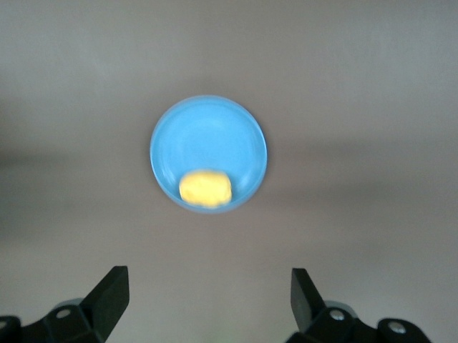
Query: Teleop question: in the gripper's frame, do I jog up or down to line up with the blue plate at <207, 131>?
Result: up
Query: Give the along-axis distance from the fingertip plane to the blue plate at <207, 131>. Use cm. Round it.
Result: 33
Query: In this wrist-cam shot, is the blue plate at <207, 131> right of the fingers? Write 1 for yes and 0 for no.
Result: 0
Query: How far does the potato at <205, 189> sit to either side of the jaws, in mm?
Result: left by 27
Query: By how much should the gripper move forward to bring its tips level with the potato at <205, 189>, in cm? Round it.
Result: 30
